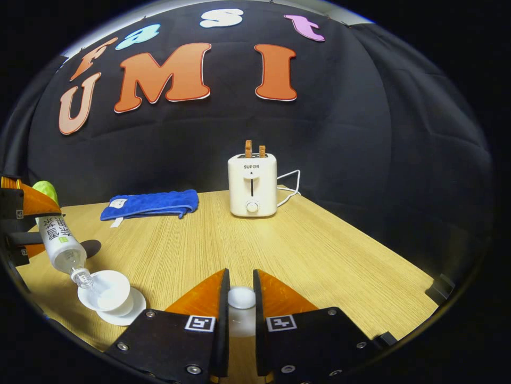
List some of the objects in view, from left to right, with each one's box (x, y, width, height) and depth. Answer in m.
blue towel: [101, 189, 98, 32]; 0.543 m
white toaster: [228, 153, 49, 64]; 0.447 m

